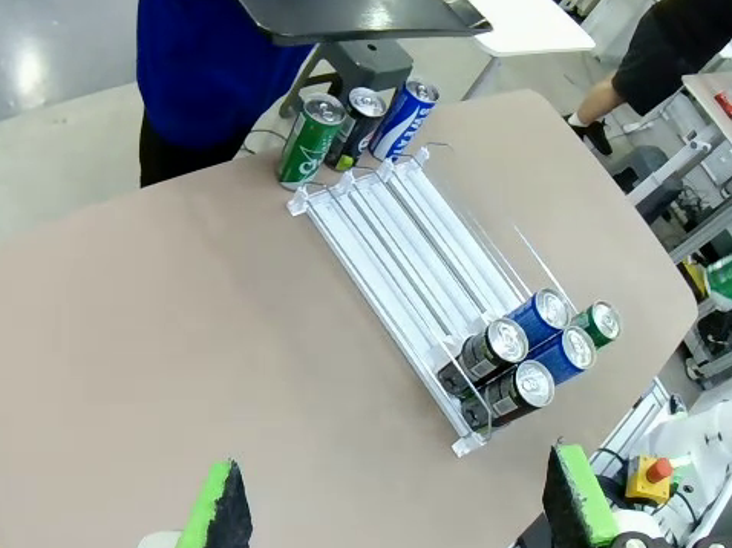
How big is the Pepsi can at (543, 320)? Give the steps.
Real size ≈ 5.0 cm
Endpoints: (529, 298), (554, 335)
Size in pixels = sqrt((554 - 529)^2 + (335 - 298)^2) = 45 px
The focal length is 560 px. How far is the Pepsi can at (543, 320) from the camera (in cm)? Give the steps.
Depth = focal length * real size / size in pixels = 560 * 5.0 / 45 = 62.2 cm
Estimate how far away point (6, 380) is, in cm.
47.6
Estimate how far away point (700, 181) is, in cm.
267.0
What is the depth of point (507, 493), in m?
0.638
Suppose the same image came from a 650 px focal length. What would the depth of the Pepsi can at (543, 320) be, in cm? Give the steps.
Depth = focal length * real size / size in pixels = 650 * 5.0 / 45 = 72.2 cm
